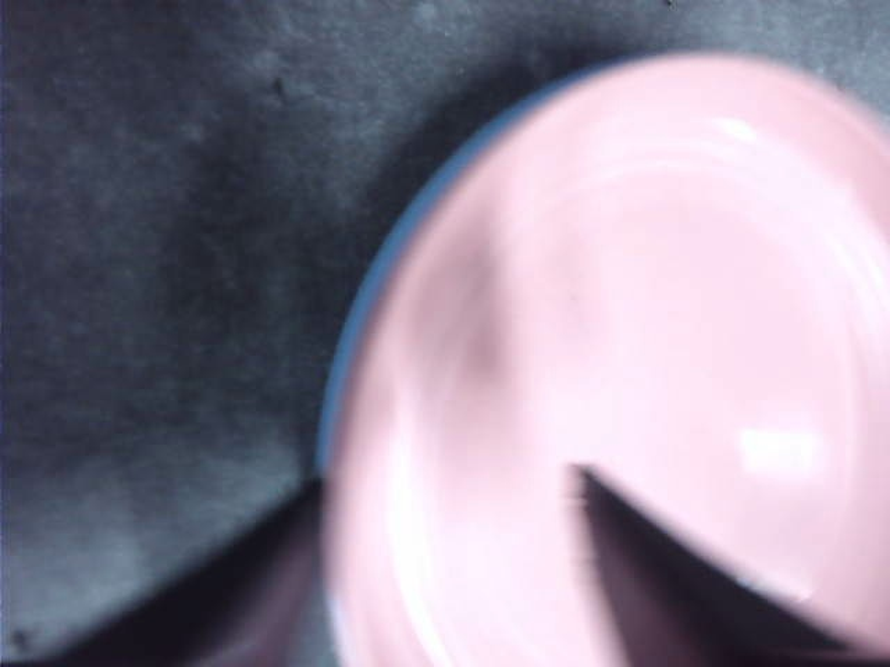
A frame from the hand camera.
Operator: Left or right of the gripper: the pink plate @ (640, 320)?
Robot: right
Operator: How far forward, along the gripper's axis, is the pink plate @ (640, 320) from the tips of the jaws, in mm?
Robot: 70 millimeters
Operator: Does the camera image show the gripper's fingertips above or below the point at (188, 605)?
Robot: above
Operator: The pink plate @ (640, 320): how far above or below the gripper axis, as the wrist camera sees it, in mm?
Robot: 10 millimeters up
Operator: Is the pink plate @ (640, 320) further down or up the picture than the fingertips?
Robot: up
